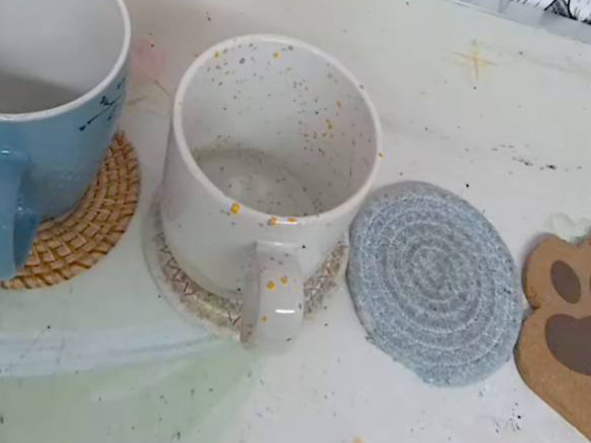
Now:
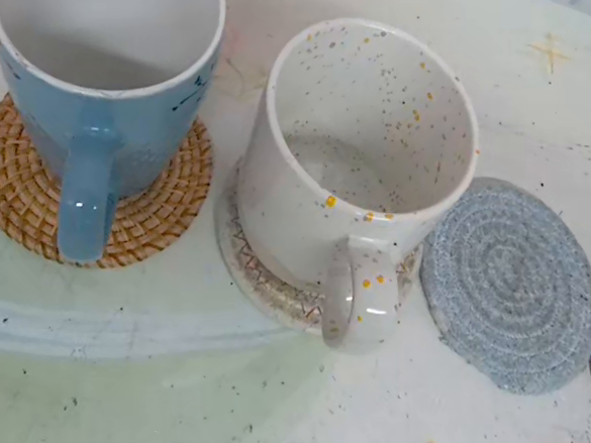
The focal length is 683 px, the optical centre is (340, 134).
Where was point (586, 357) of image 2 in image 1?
[509, 348]
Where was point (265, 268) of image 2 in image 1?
[190, 280]
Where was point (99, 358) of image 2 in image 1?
[26, 376]
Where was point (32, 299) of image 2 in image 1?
out of view
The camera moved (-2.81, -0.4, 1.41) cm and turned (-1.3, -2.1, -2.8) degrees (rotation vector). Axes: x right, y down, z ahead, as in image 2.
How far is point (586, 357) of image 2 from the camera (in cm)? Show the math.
In image 1: (509, 348)
Lens distortion: small, but non-square pixels can throw off triangulation
Depth ~ 35.6 cm
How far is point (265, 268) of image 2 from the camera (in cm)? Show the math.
In image 1: (190, 280)
Lens distortion: small, but non-square pixels can throw off triangulation
Depth ~ 32.7 cm
